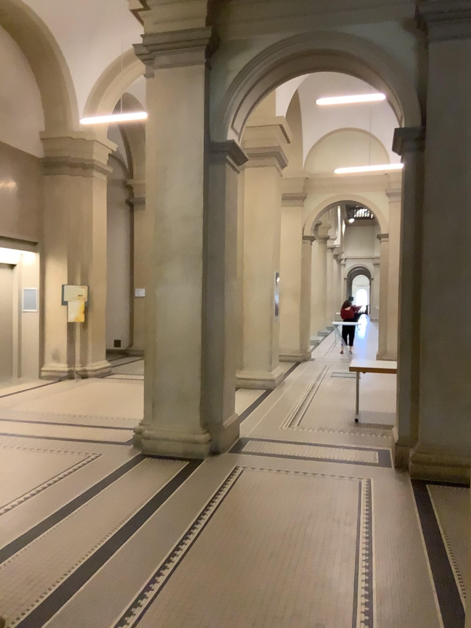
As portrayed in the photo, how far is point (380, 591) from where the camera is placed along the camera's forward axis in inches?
114

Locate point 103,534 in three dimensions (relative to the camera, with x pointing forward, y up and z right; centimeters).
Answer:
(351, -153, -88)

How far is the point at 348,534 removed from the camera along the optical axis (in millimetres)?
3553

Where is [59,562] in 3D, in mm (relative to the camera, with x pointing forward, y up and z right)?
(3146, -1529, -1054)

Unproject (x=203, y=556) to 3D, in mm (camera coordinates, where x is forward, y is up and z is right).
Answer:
(3230, -1539, -190)

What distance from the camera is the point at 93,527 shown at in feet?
11.9

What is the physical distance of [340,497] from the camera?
164 inches

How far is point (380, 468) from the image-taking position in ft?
15.9

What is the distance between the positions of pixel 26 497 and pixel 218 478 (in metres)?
1.55

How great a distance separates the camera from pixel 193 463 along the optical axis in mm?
4930

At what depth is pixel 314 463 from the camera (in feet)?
16.1

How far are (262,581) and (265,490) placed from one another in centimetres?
137

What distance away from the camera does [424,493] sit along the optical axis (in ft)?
14.0

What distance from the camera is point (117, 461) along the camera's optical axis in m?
4.95
